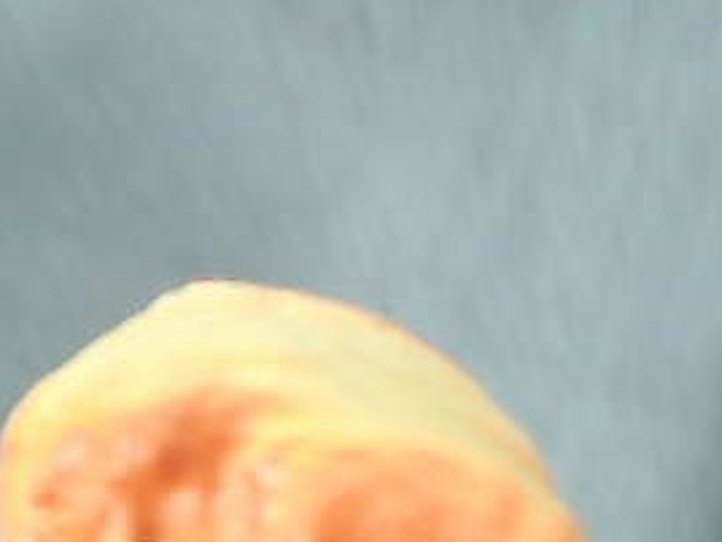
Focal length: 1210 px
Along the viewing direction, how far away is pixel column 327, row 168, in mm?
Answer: 324
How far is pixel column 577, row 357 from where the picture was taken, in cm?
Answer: 29.4
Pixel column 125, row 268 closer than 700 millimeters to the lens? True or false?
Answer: true
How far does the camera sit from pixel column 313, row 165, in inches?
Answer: 12.8
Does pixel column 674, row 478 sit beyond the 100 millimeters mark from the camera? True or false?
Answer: true
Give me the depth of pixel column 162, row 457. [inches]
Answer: 3.2
